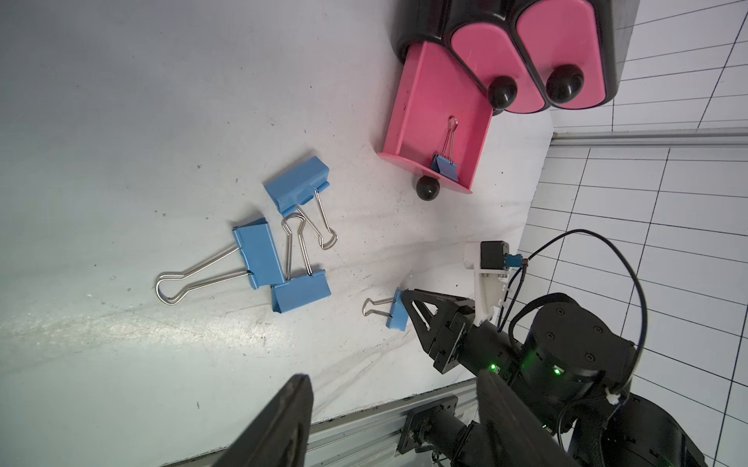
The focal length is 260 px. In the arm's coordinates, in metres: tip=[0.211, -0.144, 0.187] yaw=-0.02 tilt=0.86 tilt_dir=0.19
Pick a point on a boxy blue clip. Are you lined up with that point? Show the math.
Boxy blue clip: pixel (255, 245)
Going straight down, the gripper lands at: (219, 258)
Error right in the picture ≈ 0.024 m
Error up in the picture ≈ 0.005 m
Picture right, in the arm's axes = (cos(yaw), sin(yaw)) = (cos(-0.02), sin(-0.02)) = (1.000, -0.020)
Picture up, in the arm's axes = (-sin(yaw), cos(yaw)) = (0.020, 1.000)
Move = error right × picture right + error up × picture up = 0.024 × (1.000, -0.020) + 0.005 × (0.020, 1.000) = (0.024, 0.005) m
Target = tip + move = (0.211, -0.144) + (0.024, 0.005) = (0.235, -0.139) m
Length of the move = √(0.024² + 0.005²) = 0.025 m
Lined up (within 0.02 m)? 0.025 ≥ 0.02, so no
